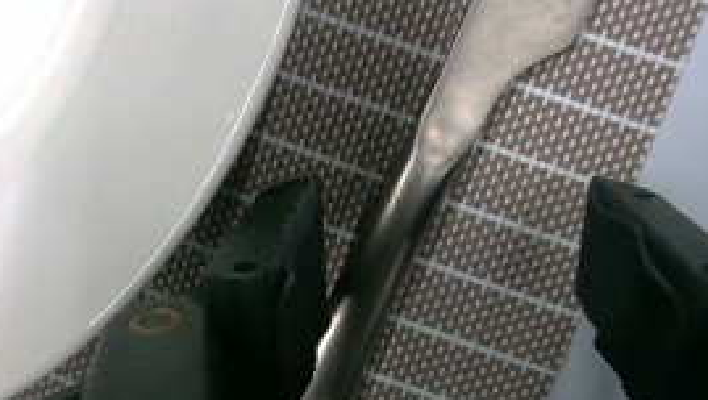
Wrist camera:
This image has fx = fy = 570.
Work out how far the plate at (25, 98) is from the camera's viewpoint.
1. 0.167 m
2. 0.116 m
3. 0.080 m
2.

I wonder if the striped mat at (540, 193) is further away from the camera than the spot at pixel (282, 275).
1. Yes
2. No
1.

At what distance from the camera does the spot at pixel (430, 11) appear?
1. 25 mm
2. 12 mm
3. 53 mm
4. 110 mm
4.

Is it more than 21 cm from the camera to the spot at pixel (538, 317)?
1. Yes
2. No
2.

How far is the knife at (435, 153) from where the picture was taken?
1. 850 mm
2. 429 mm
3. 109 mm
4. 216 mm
3.

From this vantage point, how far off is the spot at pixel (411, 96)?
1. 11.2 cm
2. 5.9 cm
1.

